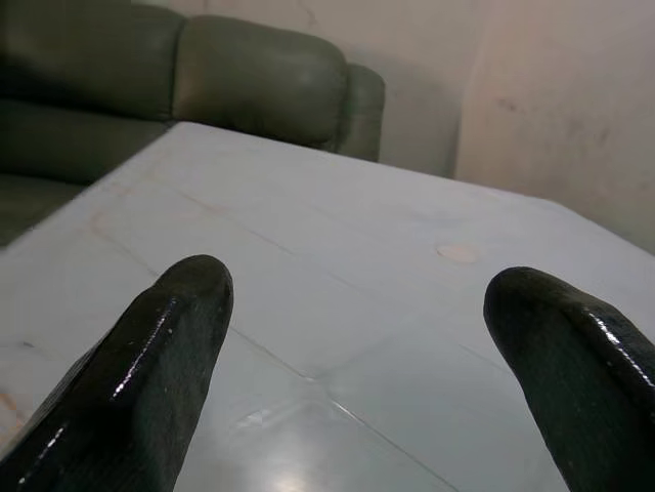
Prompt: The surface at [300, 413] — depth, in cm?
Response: Around 20.1 centimeters

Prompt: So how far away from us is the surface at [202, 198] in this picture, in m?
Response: Around 0.424 meters

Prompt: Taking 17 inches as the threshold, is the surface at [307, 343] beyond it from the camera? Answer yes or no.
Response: No

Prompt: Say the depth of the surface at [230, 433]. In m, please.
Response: Around 0.182 meters

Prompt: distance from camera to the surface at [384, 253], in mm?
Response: Around 402 millimeters

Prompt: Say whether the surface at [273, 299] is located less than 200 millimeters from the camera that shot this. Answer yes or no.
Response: No

